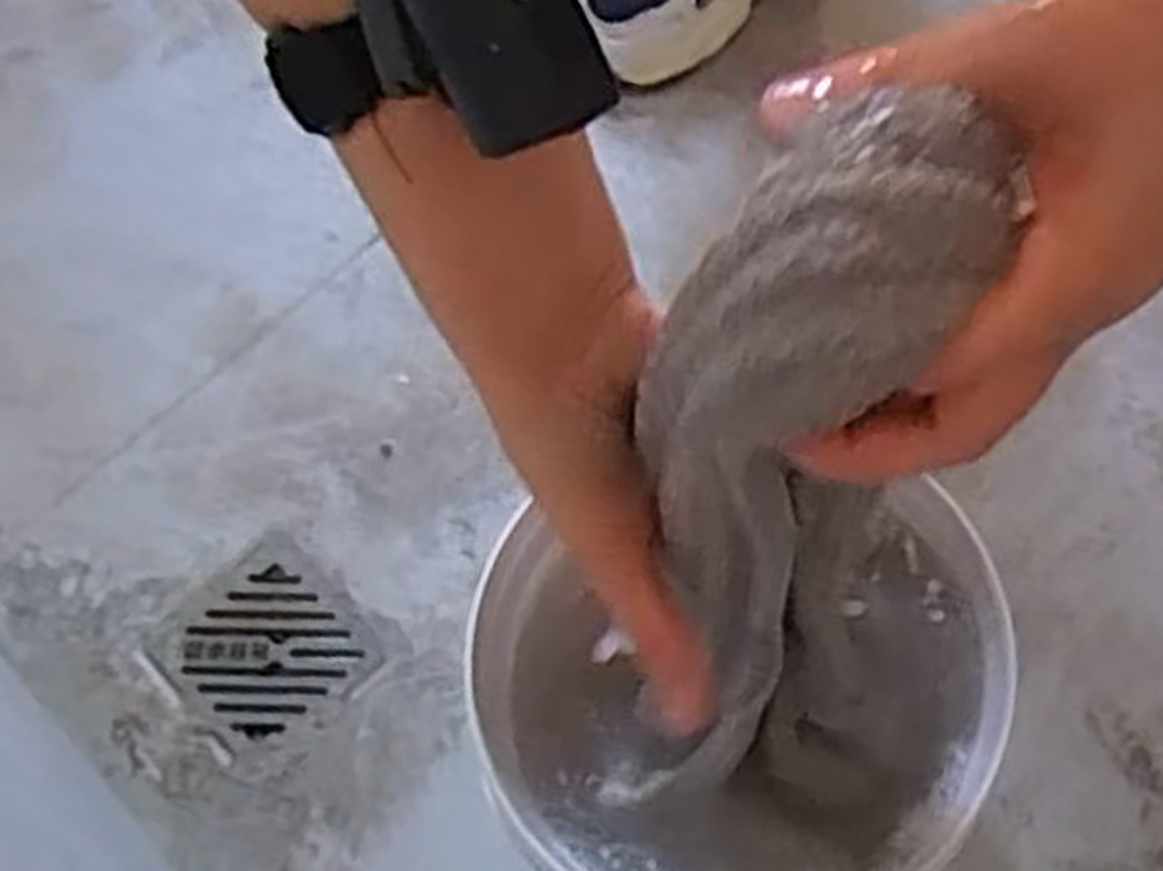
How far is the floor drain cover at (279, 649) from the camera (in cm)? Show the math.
Opposite edges: (186, 723), (341, 587)
True size ≈ 10.9 cm
Size in the image = sqrt((341 - 186)^2 + (723 - 587)^2) = 206 px
Focal length ≈ 1370 px
Distance from the camera = focal length * true size / size in the image = 1370 * 10.9 / 206 = 72.5 cm
